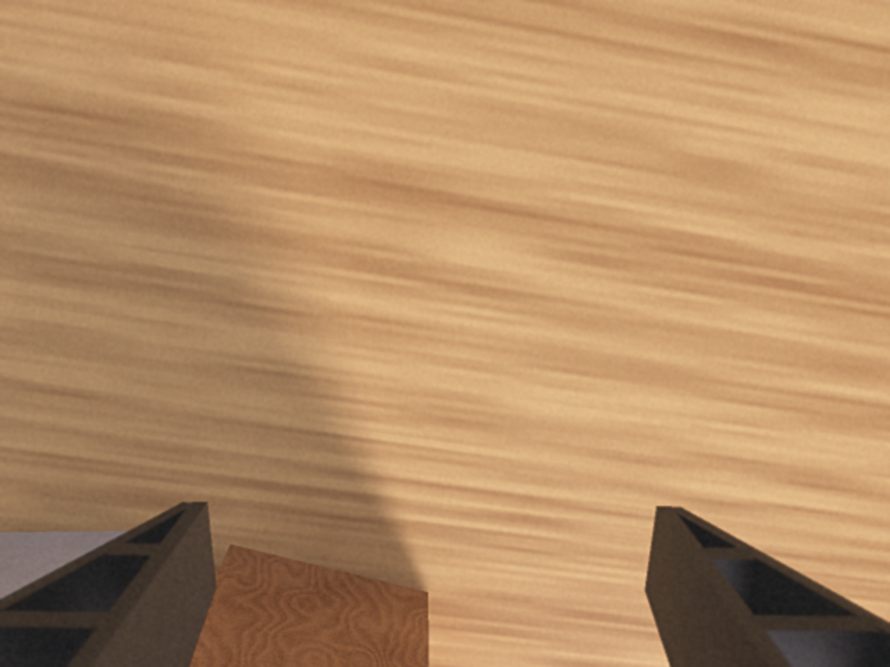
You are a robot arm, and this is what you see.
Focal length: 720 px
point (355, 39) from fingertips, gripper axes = Left: 1.8 cm, then up: 8.1 cm, then forward: 8.7 cm
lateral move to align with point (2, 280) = Left: 11.2 cm
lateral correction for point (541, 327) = Right: 3.0 cm
